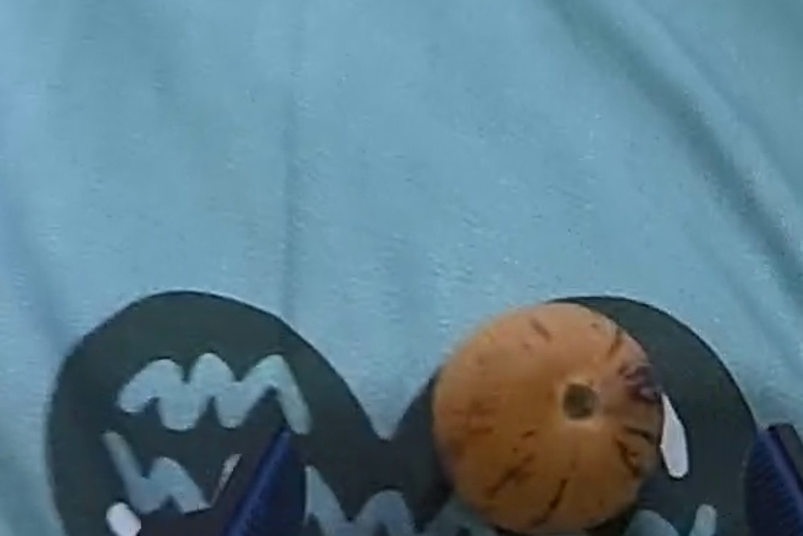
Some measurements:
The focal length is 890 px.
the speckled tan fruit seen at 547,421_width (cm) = 3.9
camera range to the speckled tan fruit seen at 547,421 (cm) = 14.2
